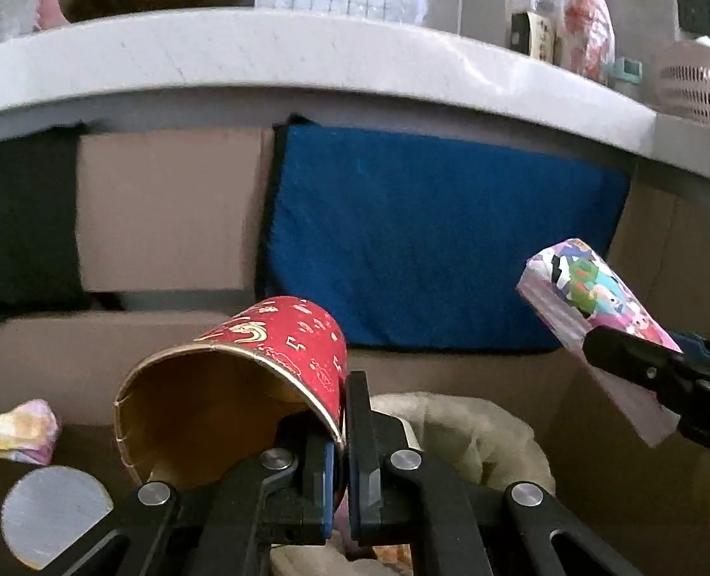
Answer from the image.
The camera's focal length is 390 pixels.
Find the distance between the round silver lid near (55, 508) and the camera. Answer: Roughly 0.207 meters
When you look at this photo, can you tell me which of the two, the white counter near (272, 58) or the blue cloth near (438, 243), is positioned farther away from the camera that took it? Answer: The blue cloth
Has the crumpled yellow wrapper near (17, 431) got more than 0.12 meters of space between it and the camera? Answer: Yes
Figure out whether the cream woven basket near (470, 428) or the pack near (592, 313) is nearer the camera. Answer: The pack
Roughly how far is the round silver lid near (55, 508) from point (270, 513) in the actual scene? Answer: Roughly 0.293 meters
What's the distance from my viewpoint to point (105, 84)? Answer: Roughly 0.193 meters
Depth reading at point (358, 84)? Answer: Roughly 0.237 meters
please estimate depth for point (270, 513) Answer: Roughly 0.067 meters
